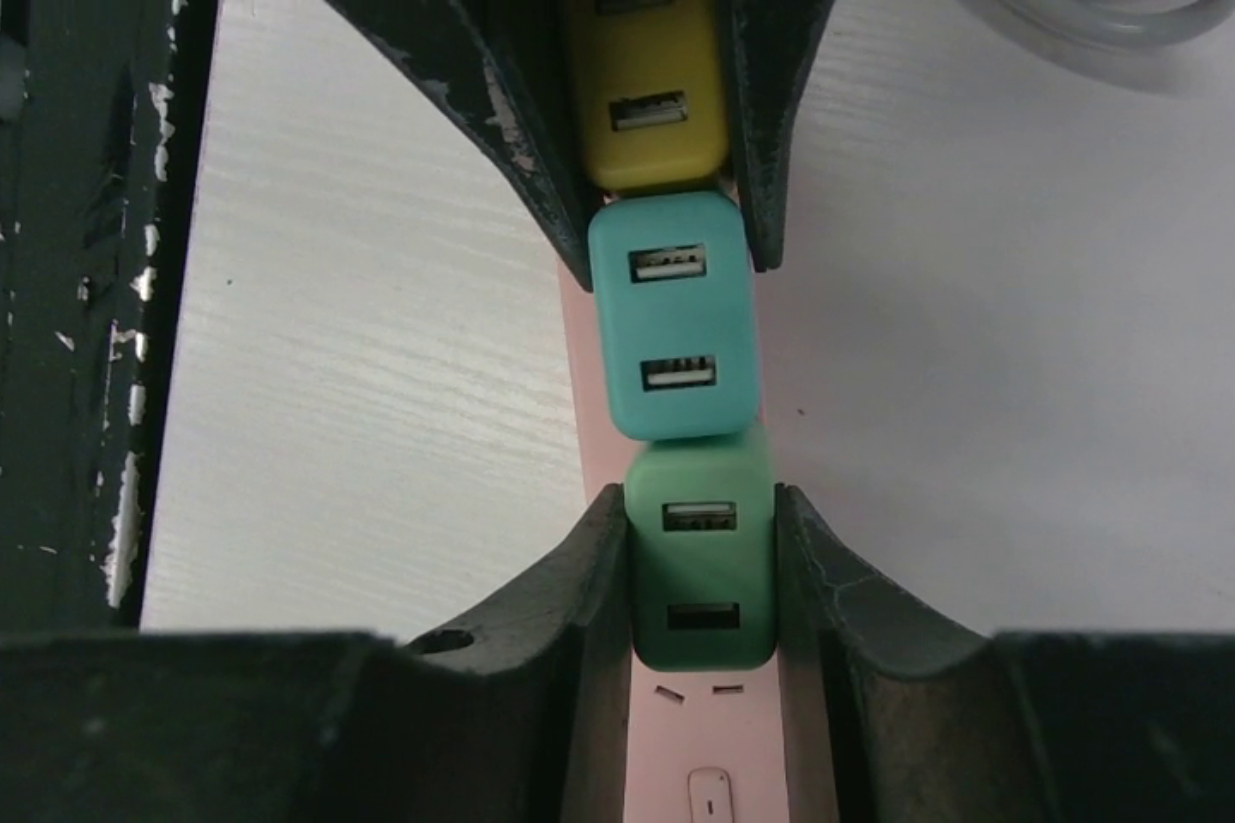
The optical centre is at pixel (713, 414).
[request] Where would the pink socket strip be in the camera's coordinate system (x right, y forward, z up)? Give x, y, z in centimeters.
[reply] (-0.2, 17.6, -7.2)
